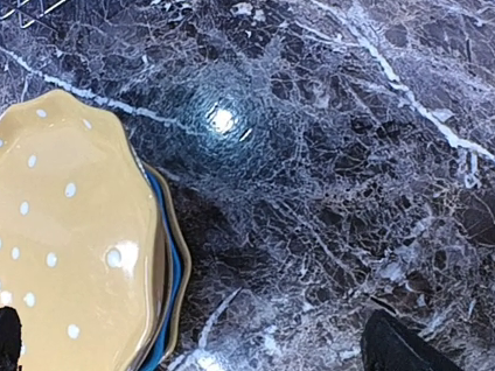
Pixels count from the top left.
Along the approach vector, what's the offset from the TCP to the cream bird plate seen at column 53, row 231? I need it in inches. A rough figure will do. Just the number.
4

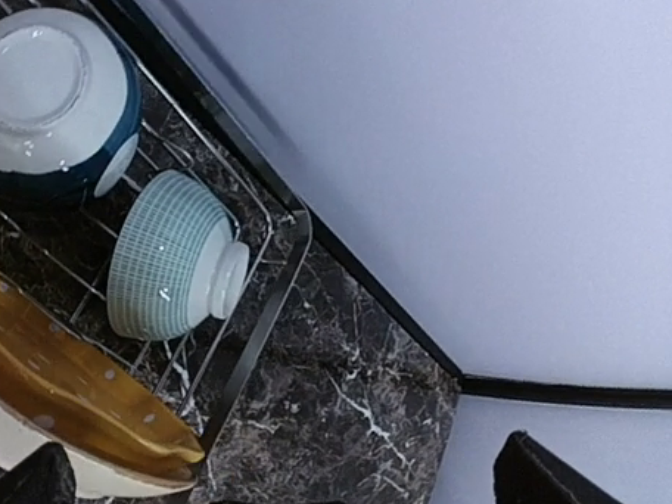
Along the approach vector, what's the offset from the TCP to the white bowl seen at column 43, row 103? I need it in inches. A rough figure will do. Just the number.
6

